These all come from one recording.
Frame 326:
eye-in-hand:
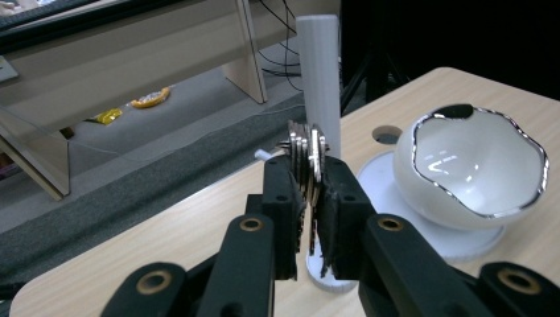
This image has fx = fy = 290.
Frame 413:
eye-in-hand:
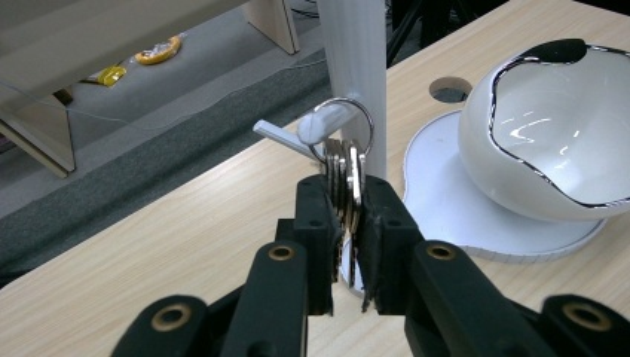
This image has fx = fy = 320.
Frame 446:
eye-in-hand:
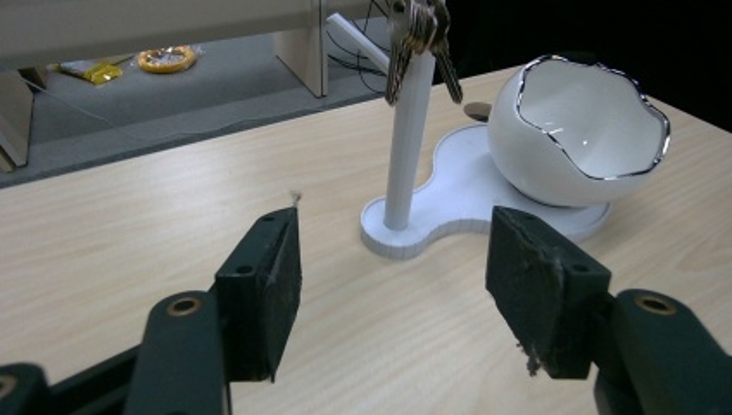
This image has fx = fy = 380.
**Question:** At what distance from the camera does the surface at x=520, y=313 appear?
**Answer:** approximately 0.086 m

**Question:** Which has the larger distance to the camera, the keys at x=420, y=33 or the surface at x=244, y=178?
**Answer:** the surface at x=244, y=178

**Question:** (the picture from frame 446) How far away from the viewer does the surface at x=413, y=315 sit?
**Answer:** approximately 0.263 m

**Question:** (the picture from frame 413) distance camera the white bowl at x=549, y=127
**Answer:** approximately 0.270 m

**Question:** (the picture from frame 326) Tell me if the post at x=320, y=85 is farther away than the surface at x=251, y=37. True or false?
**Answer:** false

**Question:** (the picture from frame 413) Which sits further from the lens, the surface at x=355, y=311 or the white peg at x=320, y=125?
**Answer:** the surface at x=355, y=311

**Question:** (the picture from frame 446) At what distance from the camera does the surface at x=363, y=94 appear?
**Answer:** approximately 1.742 m

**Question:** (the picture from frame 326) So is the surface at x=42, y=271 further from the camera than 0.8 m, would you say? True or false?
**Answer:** true

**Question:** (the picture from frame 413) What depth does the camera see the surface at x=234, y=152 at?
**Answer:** approximately 1.305 m

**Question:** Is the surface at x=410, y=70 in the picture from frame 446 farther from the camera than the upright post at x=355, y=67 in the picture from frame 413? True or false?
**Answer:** true

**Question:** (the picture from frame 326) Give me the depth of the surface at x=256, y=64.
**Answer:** approximately 1.598 m

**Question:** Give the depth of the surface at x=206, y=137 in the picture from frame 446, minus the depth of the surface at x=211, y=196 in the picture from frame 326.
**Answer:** 1.067 m

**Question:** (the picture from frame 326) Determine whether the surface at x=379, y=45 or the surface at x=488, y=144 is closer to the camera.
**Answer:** the surface at x=488, y=144

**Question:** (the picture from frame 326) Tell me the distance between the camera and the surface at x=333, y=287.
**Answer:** approximately 0.289 m

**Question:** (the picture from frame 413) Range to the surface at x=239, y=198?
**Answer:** approximately 0.344 m

